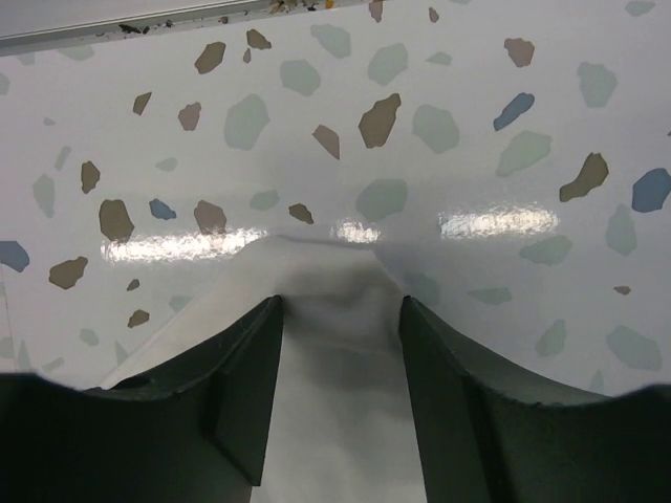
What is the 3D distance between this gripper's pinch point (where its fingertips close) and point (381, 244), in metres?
0.027

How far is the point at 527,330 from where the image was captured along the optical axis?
0.483 ft

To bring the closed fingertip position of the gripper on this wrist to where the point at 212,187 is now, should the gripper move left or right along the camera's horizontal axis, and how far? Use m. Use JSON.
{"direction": "left", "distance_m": 0.049}

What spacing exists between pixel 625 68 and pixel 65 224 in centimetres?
21.4

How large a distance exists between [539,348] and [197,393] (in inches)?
4.90

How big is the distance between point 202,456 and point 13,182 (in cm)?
16.2

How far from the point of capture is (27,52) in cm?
16.2

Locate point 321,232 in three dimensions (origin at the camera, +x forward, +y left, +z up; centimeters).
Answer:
(15.3, 0.8, 1.0)

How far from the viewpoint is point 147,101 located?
0.156 m

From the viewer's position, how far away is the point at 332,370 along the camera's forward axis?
156mm

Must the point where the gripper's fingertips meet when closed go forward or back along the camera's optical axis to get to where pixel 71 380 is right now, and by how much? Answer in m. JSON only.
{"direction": "forward", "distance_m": 0.022}

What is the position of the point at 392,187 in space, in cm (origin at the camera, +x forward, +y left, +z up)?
(14.8, -1.7, 2.5)

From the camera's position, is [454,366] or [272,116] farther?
[272,116]

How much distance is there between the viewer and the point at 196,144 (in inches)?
6.12

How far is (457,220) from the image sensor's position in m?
0.147

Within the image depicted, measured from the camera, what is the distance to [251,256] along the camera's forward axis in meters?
0.156

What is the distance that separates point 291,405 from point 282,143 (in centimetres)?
10.0

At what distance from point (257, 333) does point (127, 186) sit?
0.094m

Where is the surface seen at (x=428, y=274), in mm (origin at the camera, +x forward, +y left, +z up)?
(150, -31, -6)

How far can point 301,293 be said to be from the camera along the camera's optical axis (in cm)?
15.3

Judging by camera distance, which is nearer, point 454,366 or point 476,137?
point 454,366

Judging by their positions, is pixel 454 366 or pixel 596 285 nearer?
pixel 454 366

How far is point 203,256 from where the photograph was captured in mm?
159

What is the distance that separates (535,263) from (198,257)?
0.125m

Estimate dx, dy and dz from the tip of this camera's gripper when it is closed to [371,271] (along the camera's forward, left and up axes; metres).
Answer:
(0.001, -0.011, 0.013)
